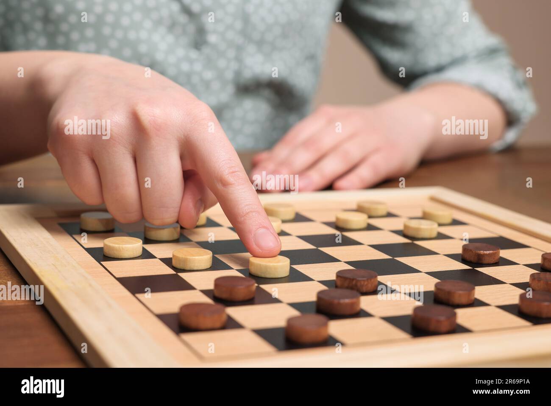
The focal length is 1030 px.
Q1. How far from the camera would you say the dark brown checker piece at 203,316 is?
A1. 0.582 m.

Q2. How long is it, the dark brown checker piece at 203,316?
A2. 0.027 m.

